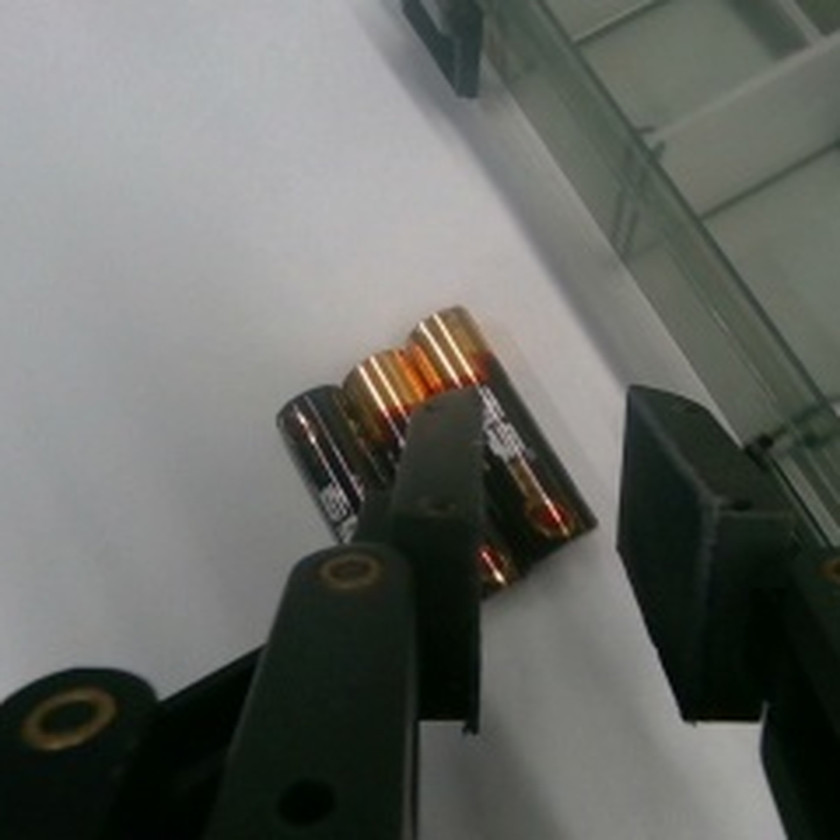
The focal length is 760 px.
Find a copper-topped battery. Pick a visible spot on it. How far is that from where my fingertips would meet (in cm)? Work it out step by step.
Where the fingertips would meet: pixel (541, 463), depth ≈ 11.2 cm
Copper-topped battery: pixel (453, 358), depth ≈ 14.0 cm
Ahead = object depth - fingertip depth = 14.0 - 11.2 = 2.8 cm
Right of the fingertips ≈ -1.4 cm
Down from the fingertips ≈ -1.8 cm
Distance = √(ahead² + right² + down²) = √(2.8² + (-1.4)² + (-1.8)²) = 3.6 cm
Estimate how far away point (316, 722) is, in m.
0.053
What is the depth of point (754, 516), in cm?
7.1
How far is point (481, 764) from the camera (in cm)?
13.8
